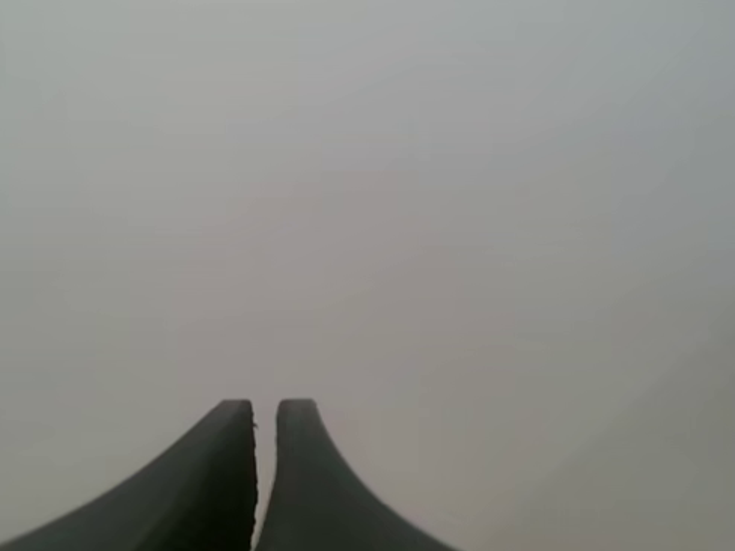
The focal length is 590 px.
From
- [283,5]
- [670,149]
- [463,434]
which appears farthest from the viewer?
[463,434]

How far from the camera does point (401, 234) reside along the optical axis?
0.317 meters

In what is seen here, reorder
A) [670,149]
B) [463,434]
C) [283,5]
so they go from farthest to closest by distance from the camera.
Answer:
[463,434] > [670,149] > [283,5]

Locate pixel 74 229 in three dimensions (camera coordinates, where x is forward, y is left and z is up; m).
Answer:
(0.299, 0.154, 0.024)

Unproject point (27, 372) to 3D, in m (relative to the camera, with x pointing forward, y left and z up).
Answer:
(0.319, 0.193, -0.055)

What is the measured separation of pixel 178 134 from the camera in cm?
29.0

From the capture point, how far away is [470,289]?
0.333m

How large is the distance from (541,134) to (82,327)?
268 mm

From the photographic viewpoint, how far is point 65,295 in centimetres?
30.9

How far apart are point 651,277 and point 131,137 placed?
295 mm

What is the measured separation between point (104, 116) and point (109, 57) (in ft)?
0.092

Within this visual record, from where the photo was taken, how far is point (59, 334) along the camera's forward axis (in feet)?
1.033

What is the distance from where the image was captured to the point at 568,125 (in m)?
0.309

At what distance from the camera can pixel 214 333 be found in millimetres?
323

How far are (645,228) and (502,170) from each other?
0.091m

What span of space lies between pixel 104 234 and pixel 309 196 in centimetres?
11.0

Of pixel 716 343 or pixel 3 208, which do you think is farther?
pixel 716 343

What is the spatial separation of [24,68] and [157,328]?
0.479 feet

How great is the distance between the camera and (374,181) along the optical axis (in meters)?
0.306

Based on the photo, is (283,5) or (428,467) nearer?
(283,5)

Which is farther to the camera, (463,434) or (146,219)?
(463,434)

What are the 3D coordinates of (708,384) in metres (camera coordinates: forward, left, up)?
(0.375, -0.212, -0.068)

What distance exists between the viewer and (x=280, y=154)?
297 mm
